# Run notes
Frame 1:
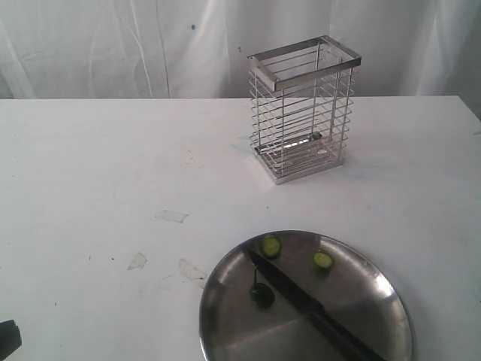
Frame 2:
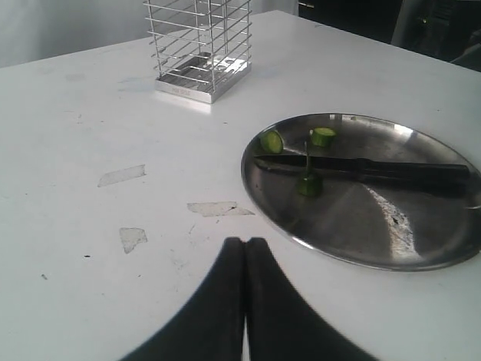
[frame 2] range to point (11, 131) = 470mm
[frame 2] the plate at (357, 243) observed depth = 334mm
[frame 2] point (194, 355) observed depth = 62mm
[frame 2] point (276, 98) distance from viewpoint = 570mm
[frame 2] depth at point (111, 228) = 341mm
